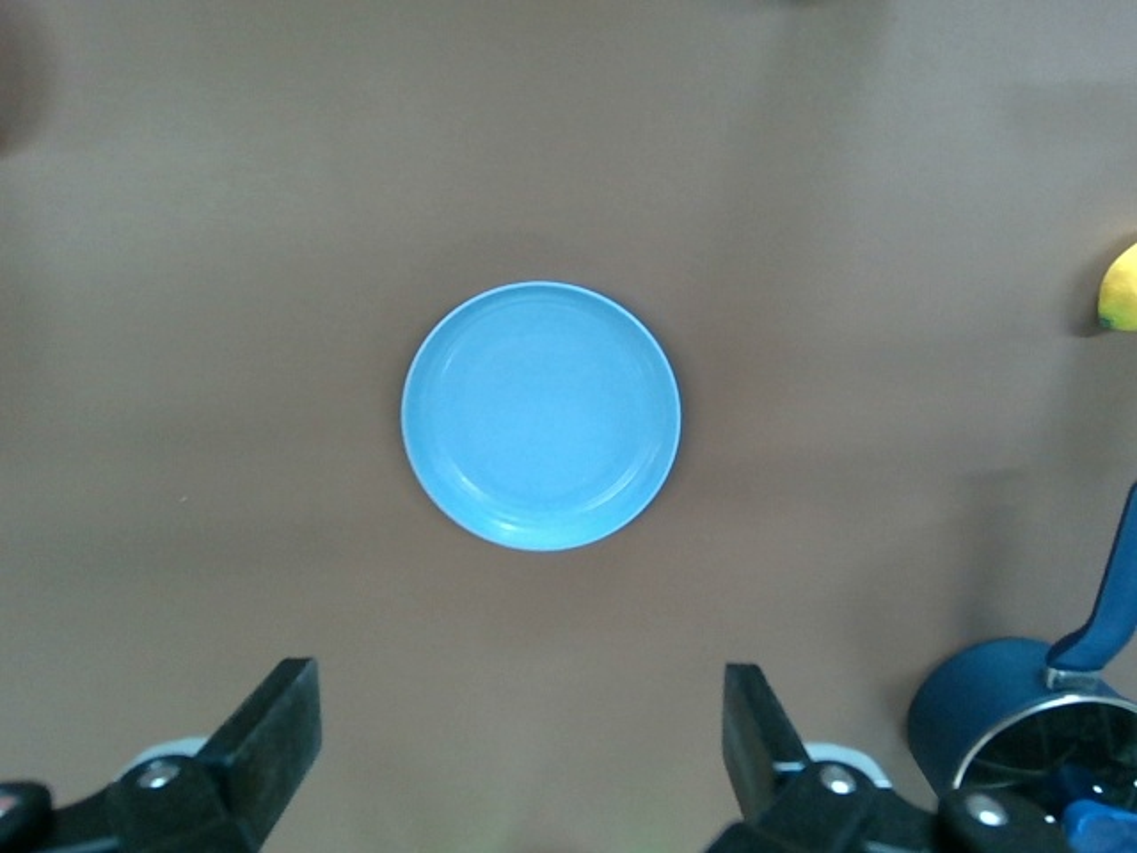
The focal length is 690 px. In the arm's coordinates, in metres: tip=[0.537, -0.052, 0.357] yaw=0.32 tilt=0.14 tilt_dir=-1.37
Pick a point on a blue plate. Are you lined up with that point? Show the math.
Blue plate: pixel (542, 391)
Where the gripper would land: (561, 392)
Error right in the image ≈ -0.013 m
Error up in the image ≈ 0.001 m
Image right, in the arm's axes = (cos(yaw), sin(yaw)) = (cos(0.32), sin(0.32)) = (0.949, 0.315)
Image up, in the arm's axes = (-sin(yaw), cos(yaw)) = (-0.315, 0.949)
Move = error right · image right + error up · image up = -0.013 · (0.949, 0.315) + 0.001 · (-0.315, 0.949) = (-0.013, -0.003) m
Target = tip + move = (0.537, -0.052) + (-0.013, -0.003) = (0.524, -0.055) m
Distance to move = √((-0.013)² + (-0.003)²) = 0.013 m
Lined up (within 0.02 m)? 0.013 < 0.02, so yes
